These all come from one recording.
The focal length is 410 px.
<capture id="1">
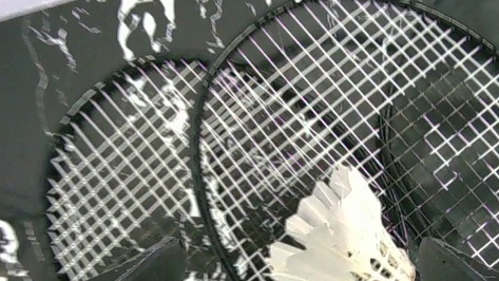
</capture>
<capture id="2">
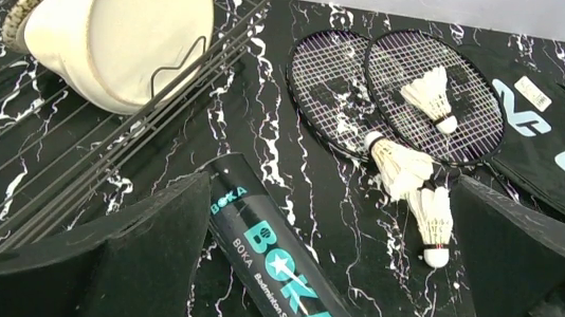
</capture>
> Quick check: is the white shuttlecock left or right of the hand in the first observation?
right
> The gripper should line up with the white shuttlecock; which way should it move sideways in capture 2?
right
